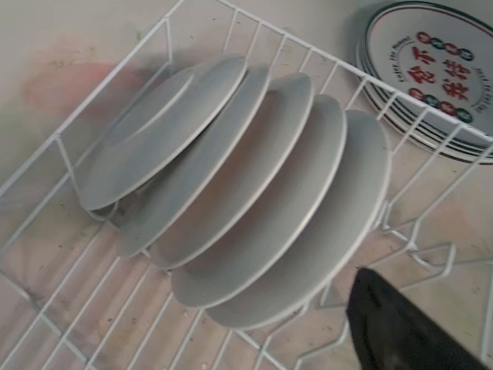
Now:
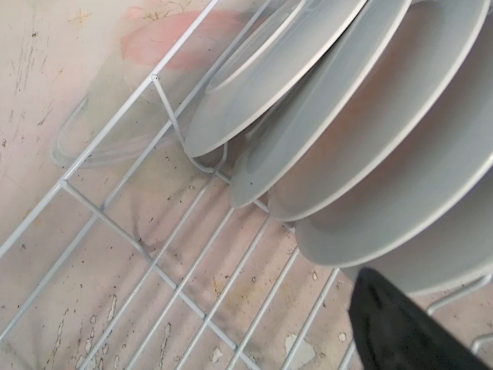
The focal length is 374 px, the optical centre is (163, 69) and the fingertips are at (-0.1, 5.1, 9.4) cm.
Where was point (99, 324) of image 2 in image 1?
out of view
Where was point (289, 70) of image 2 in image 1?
[177, 138]
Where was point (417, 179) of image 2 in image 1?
[256, 239]
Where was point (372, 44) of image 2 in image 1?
[235, 129]
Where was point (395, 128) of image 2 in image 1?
[246, 197]
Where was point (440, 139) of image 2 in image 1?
[273, 209]
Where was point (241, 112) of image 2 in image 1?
[133, 174]
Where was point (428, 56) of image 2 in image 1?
[274, 138]
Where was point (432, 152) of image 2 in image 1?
[266, 218]
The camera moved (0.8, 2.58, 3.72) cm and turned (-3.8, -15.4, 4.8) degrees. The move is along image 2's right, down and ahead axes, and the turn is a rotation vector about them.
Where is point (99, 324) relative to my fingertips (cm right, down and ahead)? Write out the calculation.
Same point in image 1: out of view, so can't triangulate
Depth by eye: about 28.6 cm
Right of the camera: about -4.8 cm
Down from the camera: about 18.0 cm
Offset = (right, down, depth) - fingertips = (-4.8, 18.0, 28.6) - (-0.1, 5.1, 9.4) = (-4.7, 12.9, 19.2) cm
Between the fingers? no
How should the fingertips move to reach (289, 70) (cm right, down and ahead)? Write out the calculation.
Same point in image 1: (177, 138)
Lens distortion: small, but non-square pixels can throw off triangulation
Depth by eye: about 20.0 cm
Right of the camera = (x - centre x) * depth / focal length = (289 - 163) * 20.0 / 374 = 6.7 cm
Down from the camera = (y - centre y) * depth / focal length = (70 - 69) * 20.0 / 374 = 0.1 cm
Offset = (right, down, depth) - fingertips = (6.7, 0.1, 20.0) - (-0.1, 5.1, 9.4) = (6.8, -5.0, 10.6) cm
Between the fingers? no
